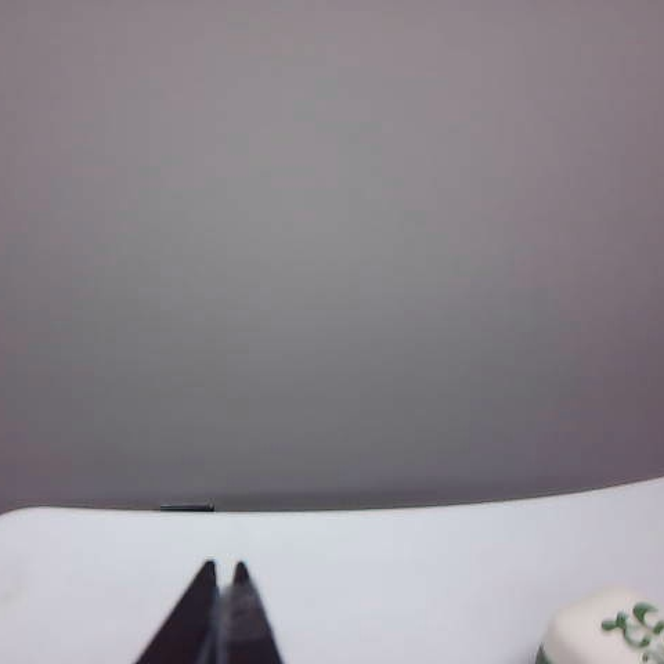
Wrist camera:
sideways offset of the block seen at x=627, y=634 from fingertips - right by 20.9 cm
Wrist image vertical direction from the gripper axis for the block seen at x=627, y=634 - down
